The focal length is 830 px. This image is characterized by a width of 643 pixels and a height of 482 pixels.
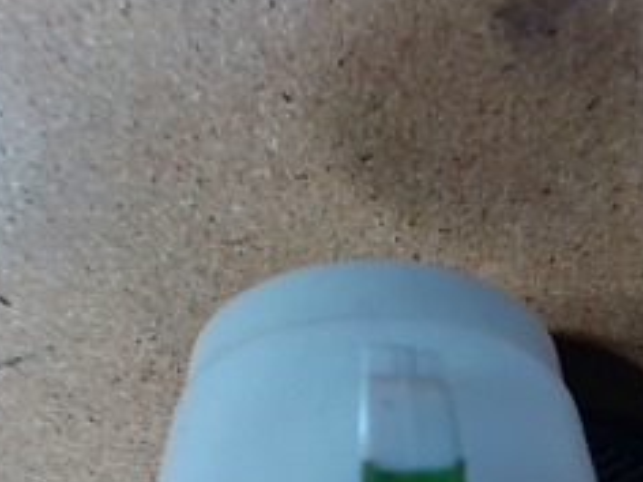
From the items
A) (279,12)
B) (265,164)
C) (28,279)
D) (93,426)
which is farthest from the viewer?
(93,426)

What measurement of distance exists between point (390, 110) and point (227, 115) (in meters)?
0.043

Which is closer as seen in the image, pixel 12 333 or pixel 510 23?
pixel 510 23

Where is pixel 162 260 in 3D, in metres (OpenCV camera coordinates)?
(-0.047, 0.006, 0.246)

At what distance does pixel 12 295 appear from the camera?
10.03 inches

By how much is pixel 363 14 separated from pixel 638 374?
0.141 meters

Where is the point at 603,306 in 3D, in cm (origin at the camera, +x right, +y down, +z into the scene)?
(8.5, 2.0, 25.2)

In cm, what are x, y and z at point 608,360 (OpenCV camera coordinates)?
(8.8, 3.7, 25.5)

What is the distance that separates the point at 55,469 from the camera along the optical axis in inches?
11.82

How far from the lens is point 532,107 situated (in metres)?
0.216

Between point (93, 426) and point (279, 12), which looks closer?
point (279, 12)

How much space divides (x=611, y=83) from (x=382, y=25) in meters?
0.060

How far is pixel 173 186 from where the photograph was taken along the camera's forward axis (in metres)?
0.232

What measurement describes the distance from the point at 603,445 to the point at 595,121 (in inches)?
3.72

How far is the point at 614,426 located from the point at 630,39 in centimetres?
10.7

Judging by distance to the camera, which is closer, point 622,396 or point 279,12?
point 279,12

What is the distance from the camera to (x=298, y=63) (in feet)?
0.693

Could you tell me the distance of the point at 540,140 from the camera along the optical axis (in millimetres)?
221

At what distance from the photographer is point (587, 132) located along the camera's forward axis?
220 millimetres

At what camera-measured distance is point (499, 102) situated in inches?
8.49

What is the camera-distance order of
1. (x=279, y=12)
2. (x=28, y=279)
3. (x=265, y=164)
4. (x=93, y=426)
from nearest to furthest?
(x=279, y=12), (x=265, y=164), (x=28, y=279), (x=93, y=426)

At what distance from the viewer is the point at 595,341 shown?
0.853 ft
